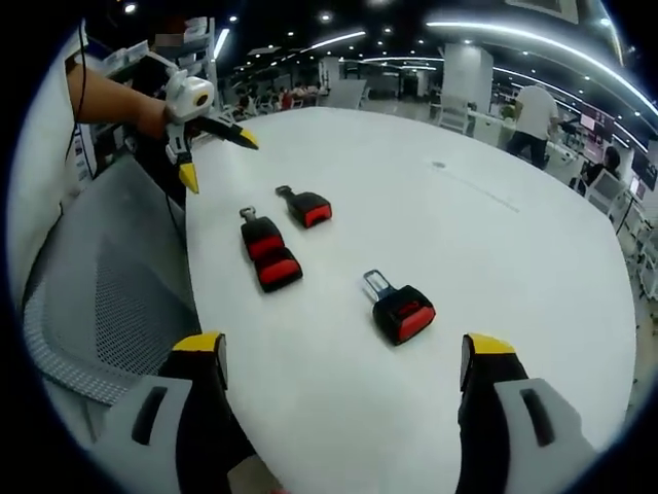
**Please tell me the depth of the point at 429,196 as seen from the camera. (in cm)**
Maybe 42.9 centimetres.

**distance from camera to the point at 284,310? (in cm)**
Around 23.2 centimetres.

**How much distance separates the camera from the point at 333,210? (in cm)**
That's 38.5 centimetres.

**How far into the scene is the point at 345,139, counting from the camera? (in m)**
Looks like 0.692 metres.

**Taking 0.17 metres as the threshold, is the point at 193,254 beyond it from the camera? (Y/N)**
Y

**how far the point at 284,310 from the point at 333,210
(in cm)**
Straight line: 21.1 centimetres.

